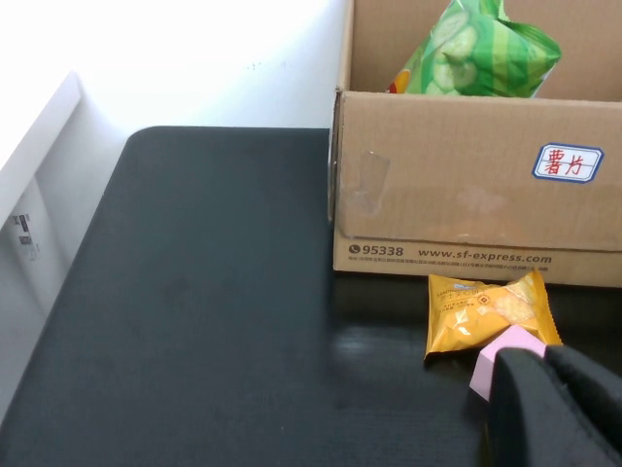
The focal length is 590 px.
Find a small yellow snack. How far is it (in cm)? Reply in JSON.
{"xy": [485, 309], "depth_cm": 40.7}
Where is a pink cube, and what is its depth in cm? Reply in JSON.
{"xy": [517, 338], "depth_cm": 38.1}
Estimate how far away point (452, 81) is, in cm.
46.0
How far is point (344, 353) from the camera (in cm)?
41.3
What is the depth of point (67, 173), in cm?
72.8
